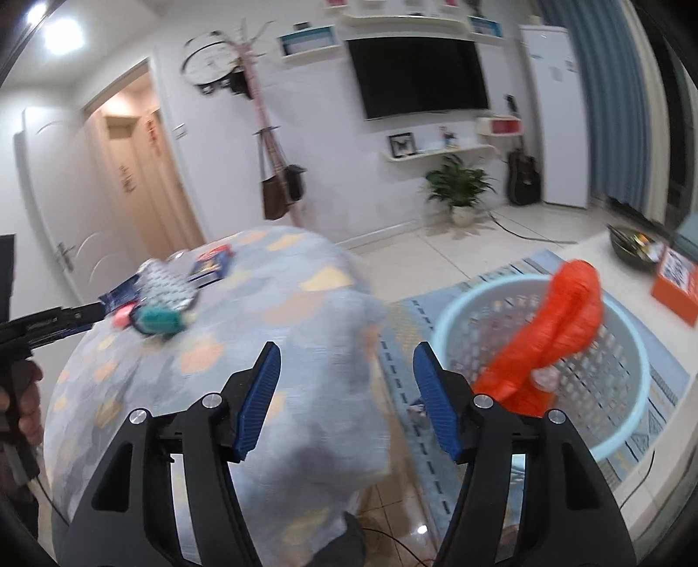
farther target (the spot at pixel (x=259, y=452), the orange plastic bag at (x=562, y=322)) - the orange plastic bag at (x=562, y=322)
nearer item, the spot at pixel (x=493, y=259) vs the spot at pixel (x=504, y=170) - the spot at pixel (x=493, y=259)
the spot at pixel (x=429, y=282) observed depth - 144 centimetres
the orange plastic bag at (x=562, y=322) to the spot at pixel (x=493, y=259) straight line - 137 centimetres
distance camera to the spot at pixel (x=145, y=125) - 208 centimetres
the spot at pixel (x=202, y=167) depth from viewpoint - 151 centimetres
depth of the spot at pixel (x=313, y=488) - 15 centimetres
